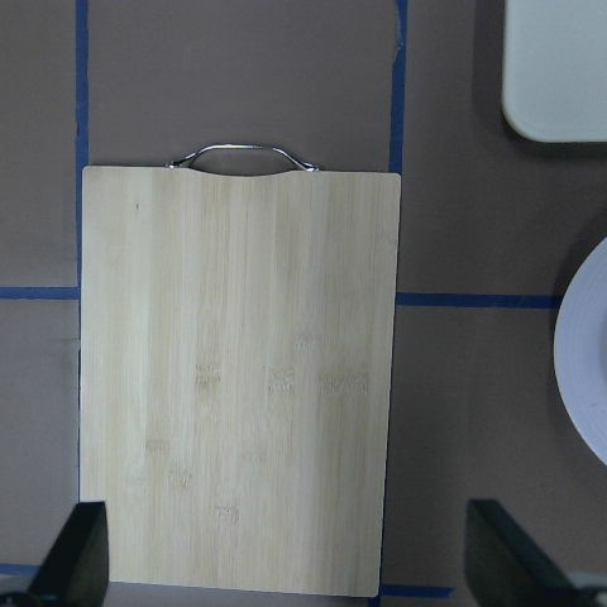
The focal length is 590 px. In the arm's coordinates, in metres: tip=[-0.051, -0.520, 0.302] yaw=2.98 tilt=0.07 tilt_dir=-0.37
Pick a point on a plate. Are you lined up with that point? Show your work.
Plate: pixel (596, 325)
Spot straight below the gripper: (277, 344)
Error right in the image ≈ 0.231 m
Error up in the image ≈ 0.016 m
Image right, in the arm's axes = (cos(yaw), sin(yaw)) = (cos(2.98), sin(2.98)) = (-0.987, 0.161)
Image up, in the arm's axes = (-sin(yaw), cos(yaw)) = (-0.161, -0.987)
Move = error right × image right + error up × image up = 0.231 × (-0.987, 0.161) + 0.016 × (-0.161, -0.987) = (-0.231, 0.021) m
New position = tip + move = (-0.051, -0.520) + (-0.231, 0.021) = (-0.282, -0.499) m
Distance to move = √((-0.231)² + 0.021²) = 0.232 m
Lined up (within 0.02 m)? 0.232 ≥ 0.02, so no
